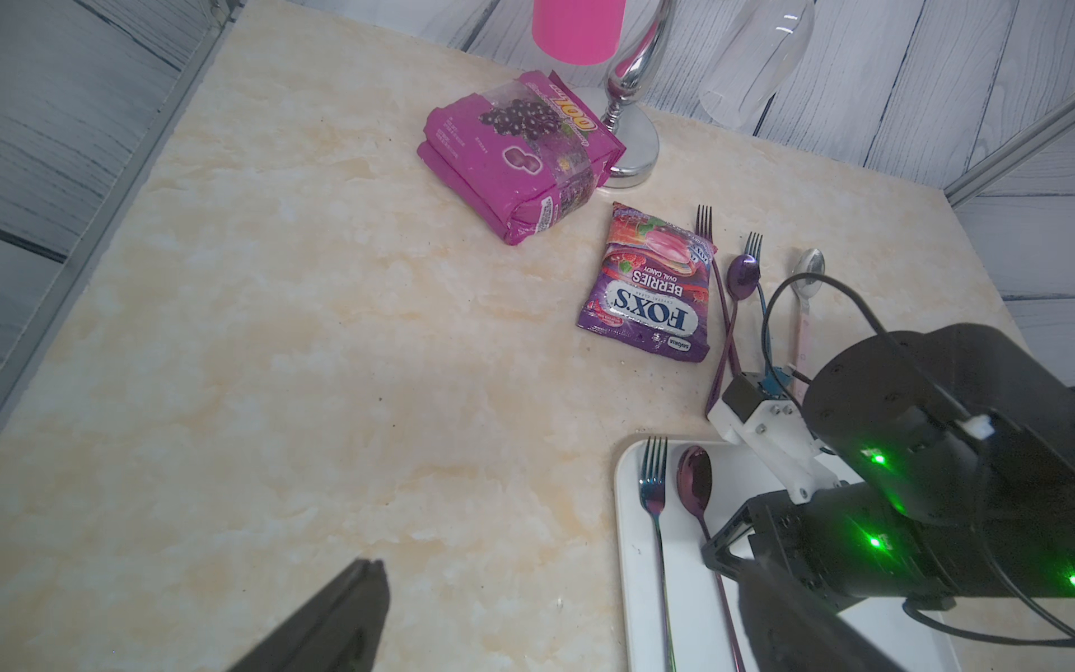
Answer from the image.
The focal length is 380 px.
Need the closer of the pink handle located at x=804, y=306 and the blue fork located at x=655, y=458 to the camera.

The nearer one is the blue fork.

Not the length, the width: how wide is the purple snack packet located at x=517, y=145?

It measures about 157 millimeters.

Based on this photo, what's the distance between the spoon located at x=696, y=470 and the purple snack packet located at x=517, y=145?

307 millimeters or so.

